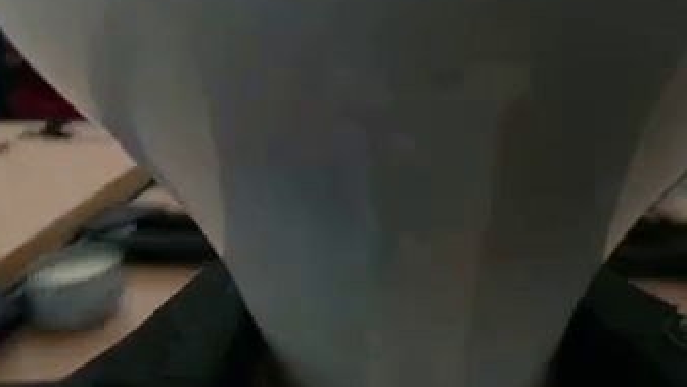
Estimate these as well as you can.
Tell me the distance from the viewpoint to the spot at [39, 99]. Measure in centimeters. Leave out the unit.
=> 305.3
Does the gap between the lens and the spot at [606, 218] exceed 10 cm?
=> no
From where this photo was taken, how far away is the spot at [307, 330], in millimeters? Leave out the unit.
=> 72
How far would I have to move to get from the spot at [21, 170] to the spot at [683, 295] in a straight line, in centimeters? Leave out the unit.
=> 65.3
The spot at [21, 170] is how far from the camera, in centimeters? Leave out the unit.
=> 72.7
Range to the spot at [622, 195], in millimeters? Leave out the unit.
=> 62
